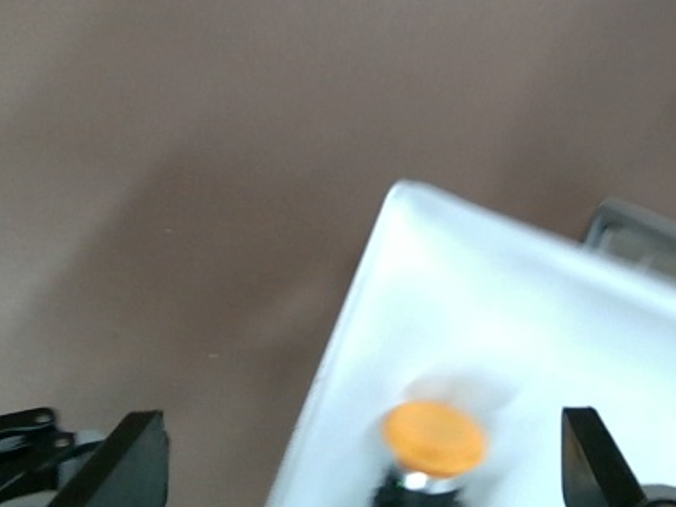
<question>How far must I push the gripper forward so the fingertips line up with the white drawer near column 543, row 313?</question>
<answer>approximately 8.8 centimetres</answer>
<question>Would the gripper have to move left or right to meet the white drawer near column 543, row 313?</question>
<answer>right</answer>
